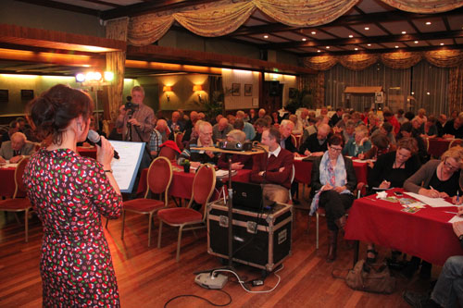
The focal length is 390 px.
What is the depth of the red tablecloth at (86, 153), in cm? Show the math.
Edges: (76, 150), (96, 151)
Actual size ~ 37.0 cm
Apparent size = sqrt((96 - 76)**2 + (151 - 150)**2) = 20 px
Distance from the camera = focal length * actual size / apparent size = 390 * 37.0 / 20 = 721.5 cm
